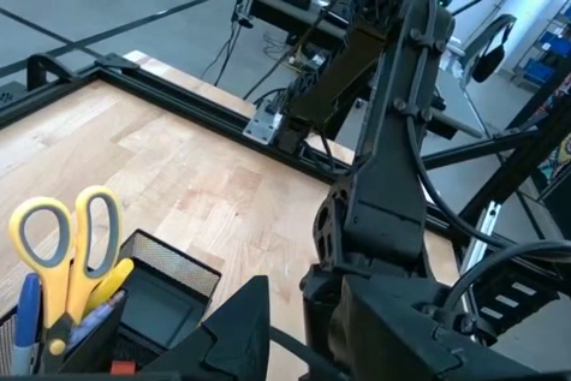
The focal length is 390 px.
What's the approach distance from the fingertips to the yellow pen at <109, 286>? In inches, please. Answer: 6.0
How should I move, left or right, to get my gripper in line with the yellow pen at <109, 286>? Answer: left
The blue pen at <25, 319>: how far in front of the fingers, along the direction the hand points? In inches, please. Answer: 4.6
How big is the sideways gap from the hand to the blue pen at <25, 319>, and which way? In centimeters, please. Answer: left 16.8
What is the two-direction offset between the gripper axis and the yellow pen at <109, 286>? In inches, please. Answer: left 4.9, down 3.4
